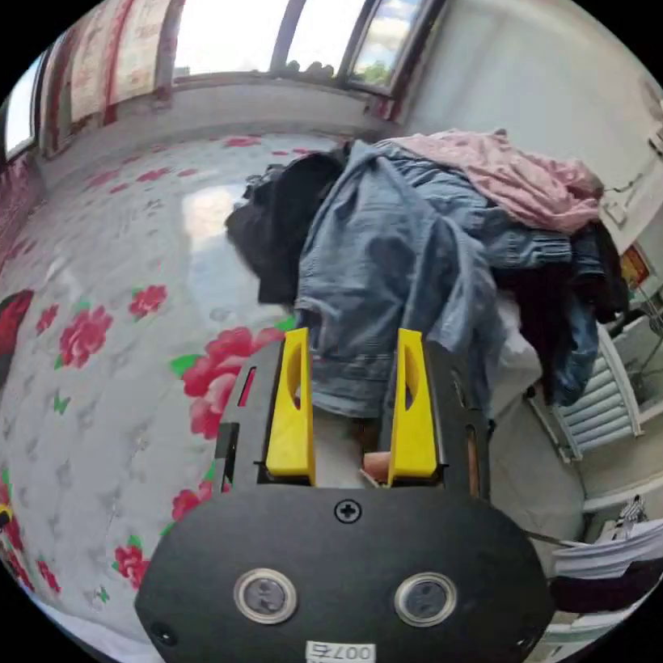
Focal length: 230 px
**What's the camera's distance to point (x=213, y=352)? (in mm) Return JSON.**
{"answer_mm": 305}

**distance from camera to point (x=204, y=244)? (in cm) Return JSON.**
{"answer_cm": 42}

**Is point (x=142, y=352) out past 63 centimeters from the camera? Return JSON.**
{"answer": false}

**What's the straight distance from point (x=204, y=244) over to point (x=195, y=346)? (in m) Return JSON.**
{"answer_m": 0.24}

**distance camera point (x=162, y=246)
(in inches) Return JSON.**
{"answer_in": 16}

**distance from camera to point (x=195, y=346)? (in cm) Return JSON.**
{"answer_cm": 30}

